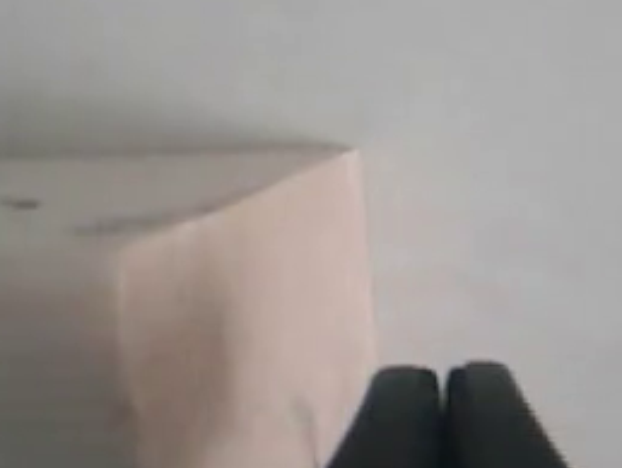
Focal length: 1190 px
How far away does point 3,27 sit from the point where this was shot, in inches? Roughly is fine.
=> About 9 inches from the camera.
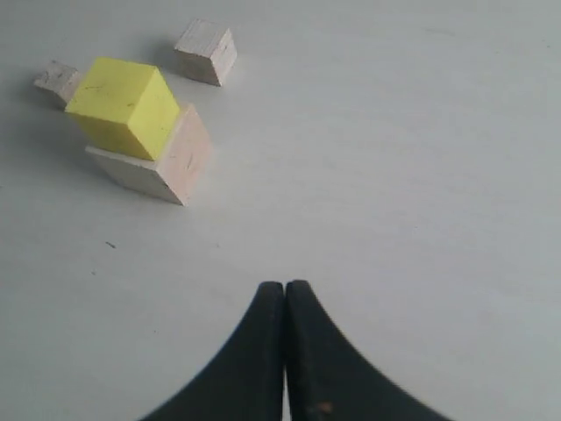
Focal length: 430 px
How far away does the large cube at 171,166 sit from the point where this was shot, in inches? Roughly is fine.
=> About 16 inches from the camera.
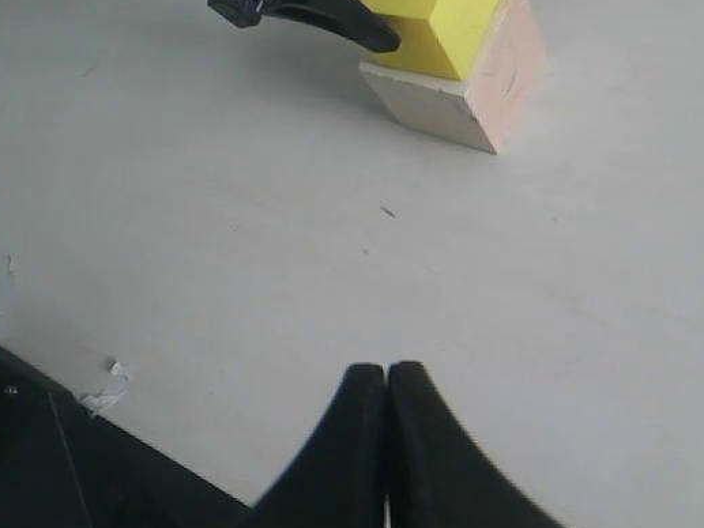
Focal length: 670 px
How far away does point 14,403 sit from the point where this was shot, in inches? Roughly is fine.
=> About 21 inches from the camera.
